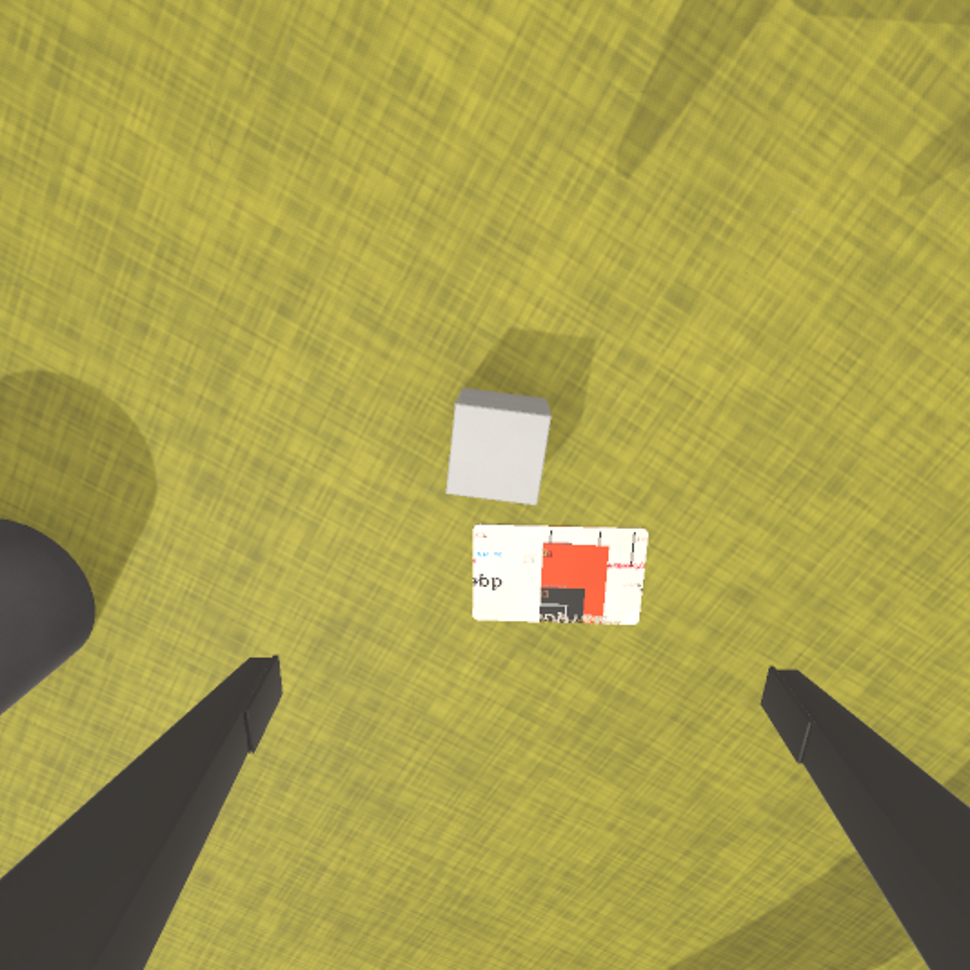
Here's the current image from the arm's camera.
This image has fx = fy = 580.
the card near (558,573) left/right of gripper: right
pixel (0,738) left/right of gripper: left
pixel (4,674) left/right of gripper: left
